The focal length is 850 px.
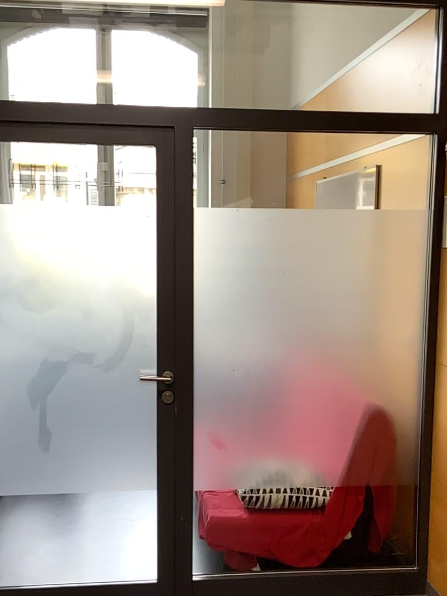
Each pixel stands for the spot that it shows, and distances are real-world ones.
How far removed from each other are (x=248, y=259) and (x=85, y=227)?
70 centimetres

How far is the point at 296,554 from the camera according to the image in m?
3.78

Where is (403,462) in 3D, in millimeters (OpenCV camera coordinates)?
(821, 749, 3800)

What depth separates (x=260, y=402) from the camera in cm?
368

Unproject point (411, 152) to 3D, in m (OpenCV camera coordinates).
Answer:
(0.98, -0.76, 4.45)

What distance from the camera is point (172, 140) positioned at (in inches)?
140

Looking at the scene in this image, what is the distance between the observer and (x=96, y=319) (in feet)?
11.8

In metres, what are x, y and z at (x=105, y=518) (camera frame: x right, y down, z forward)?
(-0.52, 0.96, 3.65)

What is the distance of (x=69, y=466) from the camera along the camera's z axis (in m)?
3.62

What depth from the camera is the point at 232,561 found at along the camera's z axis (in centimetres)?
382

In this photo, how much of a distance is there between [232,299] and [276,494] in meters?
0.90

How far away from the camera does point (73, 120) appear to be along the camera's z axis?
139 inches

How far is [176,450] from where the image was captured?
3.63m

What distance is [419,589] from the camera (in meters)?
3.72
